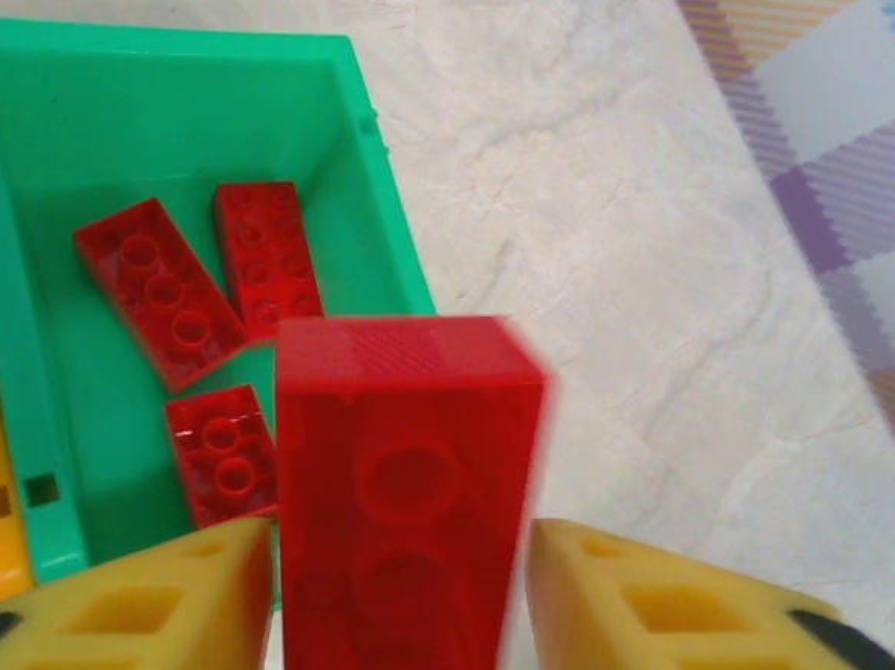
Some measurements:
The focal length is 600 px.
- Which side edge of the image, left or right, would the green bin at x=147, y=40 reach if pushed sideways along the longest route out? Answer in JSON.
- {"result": "right"}
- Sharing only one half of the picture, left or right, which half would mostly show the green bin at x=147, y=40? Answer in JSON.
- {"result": "left"}
